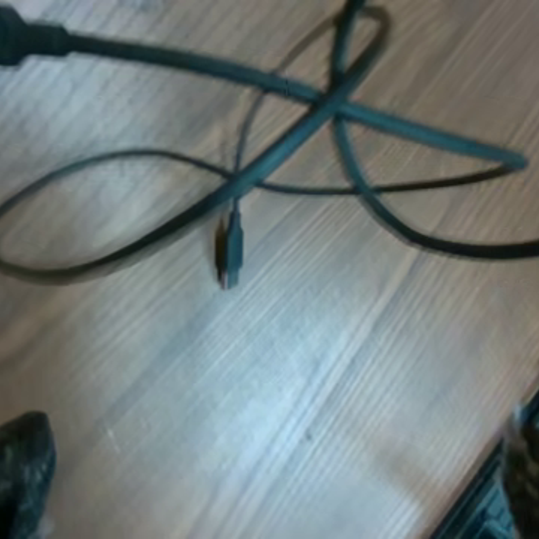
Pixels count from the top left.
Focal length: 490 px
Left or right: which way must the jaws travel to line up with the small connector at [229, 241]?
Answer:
Left
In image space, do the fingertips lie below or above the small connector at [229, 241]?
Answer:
Below
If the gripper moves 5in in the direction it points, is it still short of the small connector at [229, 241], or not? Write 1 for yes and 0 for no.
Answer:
1
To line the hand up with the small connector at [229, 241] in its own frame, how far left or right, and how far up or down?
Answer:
Left 1.4in; down 1.7in
